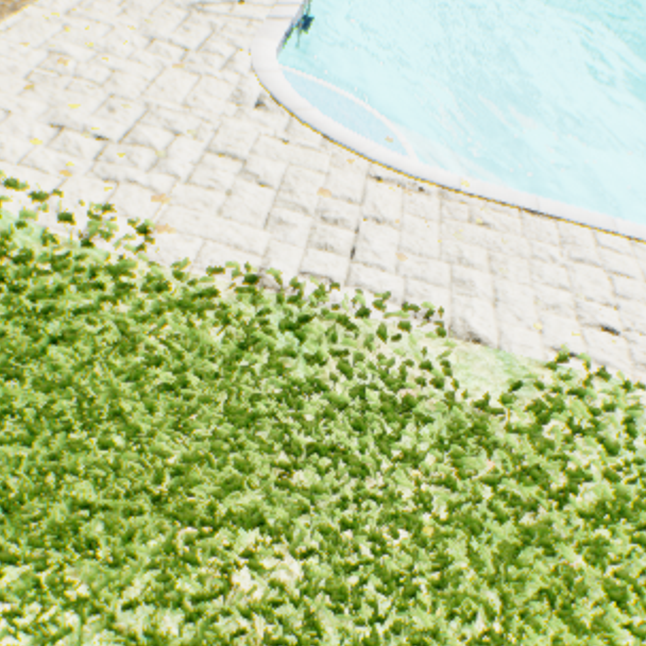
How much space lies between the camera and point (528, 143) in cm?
1472

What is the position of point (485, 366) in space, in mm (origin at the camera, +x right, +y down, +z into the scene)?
(1193, 332, 4903)

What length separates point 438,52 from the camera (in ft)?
62.6

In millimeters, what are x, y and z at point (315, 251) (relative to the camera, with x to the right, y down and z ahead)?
(-50, -551, 5586)

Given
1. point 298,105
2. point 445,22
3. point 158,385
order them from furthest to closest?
point 445,22 → point 298,105 → point 158,385

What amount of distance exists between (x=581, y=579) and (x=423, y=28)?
787 inches

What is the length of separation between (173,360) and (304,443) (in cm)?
100

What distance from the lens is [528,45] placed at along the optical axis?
22.3 m

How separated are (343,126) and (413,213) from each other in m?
1.87

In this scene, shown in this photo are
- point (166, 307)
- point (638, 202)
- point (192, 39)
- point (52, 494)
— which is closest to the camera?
point (52, 494)

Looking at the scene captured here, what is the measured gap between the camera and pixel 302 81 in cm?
849

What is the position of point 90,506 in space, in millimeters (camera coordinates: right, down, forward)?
(-1161, 931, 3394)

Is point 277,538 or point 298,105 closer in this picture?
point 277,538

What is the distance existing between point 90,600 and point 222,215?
3438 millimetres

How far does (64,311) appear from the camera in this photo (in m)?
4.43

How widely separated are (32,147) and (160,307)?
7.37 ft

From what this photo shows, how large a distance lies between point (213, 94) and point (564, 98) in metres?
13.6

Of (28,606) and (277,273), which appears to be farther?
(277,273)

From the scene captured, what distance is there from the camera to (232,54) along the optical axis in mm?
8410

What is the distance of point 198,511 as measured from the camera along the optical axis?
138 inches

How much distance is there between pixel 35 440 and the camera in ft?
11.8

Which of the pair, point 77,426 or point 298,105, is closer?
point 77,426

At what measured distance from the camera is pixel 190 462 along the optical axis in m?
3.72
